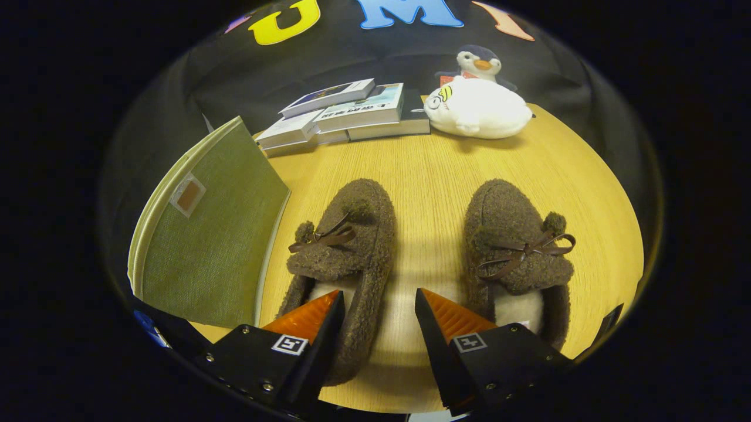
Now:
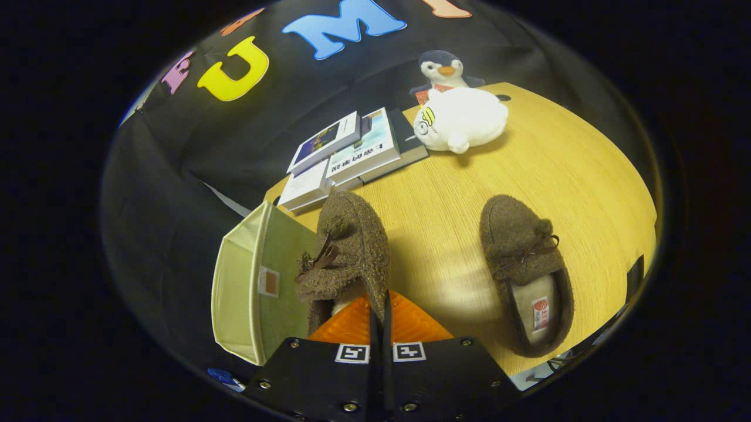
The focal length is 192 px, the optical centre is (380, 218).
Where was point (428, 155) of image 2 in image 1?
[429, 132]
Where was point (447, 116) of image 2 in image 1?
[464, 99]
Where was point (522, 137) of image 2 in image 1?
[535, 148]
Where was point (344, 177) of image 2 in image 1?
[332, 126]
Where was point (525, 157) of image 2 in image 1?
[534, 164]
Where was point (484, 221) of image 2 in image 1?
[476, 202]
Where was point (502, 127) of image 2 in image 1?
[519, 127]
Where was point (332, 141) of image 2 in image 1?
[336, 93]
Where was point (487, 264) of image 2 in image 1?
[463, 258]
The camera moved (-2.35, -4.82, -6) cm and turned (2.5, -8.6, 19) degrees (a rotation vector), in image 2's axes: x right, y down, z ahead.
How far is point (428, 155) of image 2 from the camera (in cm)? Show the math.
Same point in image 1: (429, 132)
Lens distortion: too large to triangulate
Depth ≈ 38.3 cm
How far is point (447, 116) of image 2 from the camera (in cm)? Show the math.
Same point in image 1: (464, 99)
Lens distortion: too large to triangulate
Depth ≈ 28.3 cm
